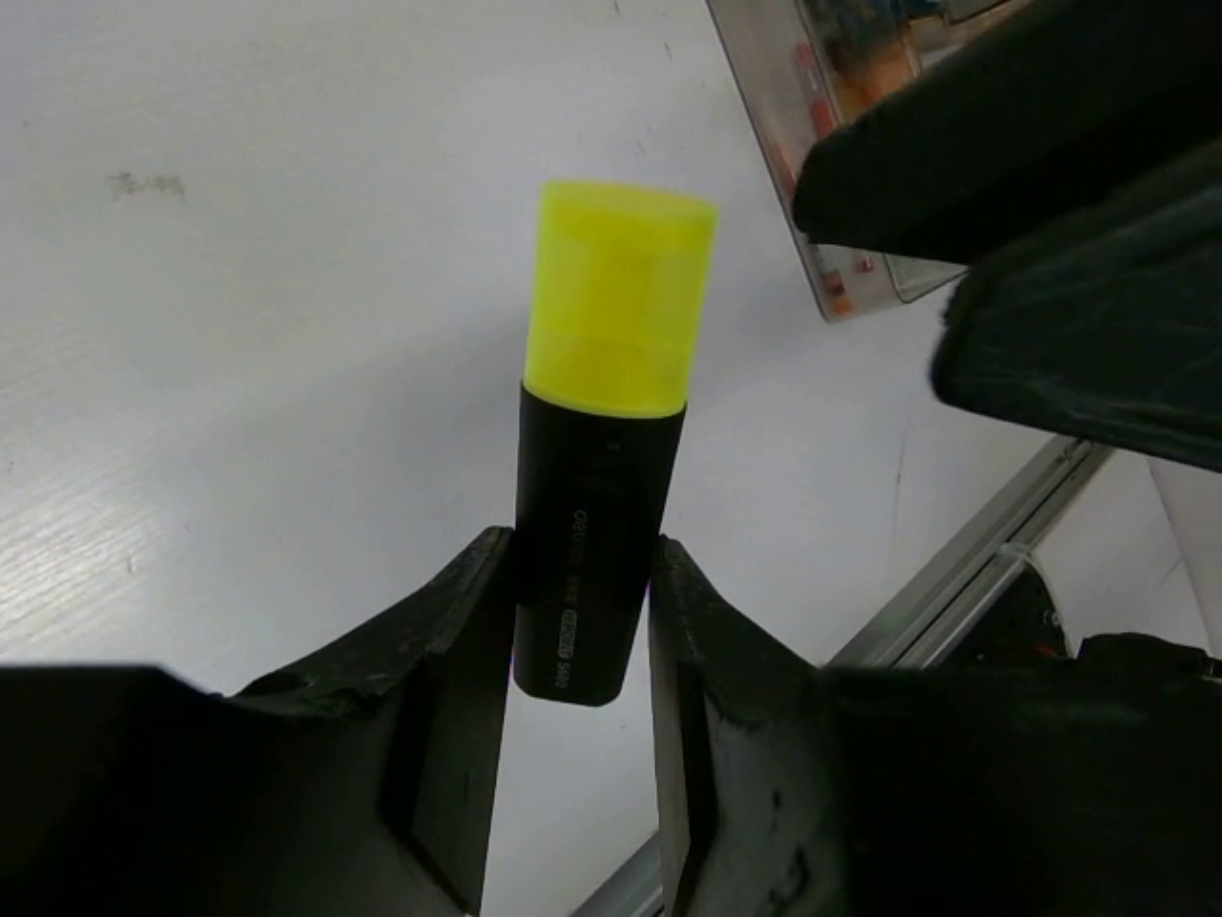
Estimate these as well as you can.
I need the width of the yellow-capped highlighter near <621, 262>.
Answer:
about 0.027 meters
